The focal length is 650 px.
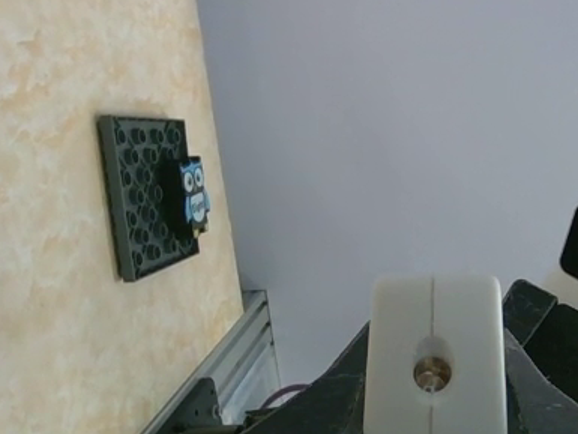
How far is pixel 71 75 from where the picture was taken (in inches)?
19.97

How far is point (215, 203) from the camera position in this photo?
29.44 inches

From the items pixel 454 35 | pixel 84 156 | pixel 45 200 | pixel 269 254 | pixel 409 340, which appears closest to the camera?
pixel 409 340

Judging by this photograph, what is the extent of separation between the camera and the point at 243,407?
770 millimetres

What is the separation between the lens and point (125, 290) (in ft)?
1.816

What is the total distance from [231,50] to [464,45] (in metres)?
0.269

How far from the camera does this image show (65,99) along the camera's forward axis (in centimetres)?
50.0

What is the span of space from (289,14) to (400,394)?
2.379 feet

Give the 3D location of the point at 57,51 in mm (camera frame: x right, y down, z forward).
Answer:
(-152, -112, 494)

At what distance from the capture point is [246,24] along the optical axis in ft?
2.570

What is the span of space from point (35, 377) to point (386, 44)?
0.503 m

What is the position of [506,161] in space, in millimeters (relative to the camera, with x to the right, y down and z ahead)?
(258, -68, 744)

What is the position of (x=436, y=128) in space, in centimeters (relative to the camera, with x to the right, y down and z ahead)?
(17.4, -10.5, 75.7)

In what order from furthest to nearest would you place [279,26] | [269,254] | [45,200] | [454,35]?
[269,254] > [279,26] > [454,35] > [45,200]

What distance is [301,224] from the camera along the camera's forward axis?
0.830 meters

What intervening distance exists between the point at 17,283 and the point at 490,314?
39.4cm

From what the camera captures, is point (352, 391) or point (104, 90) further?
point (104, 90)

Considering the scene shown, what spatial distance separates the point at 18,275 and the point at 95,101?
15.7cm

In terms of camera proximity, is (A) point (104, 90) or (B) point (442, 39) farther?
(B) point (442, 39)

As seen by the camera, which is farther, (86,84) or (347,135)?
(347,135)

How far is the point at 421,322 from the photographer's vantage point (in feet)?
0.311

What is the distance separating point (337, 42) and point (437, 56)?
0.116 meters

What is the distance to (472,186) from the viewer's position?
0.763 metres
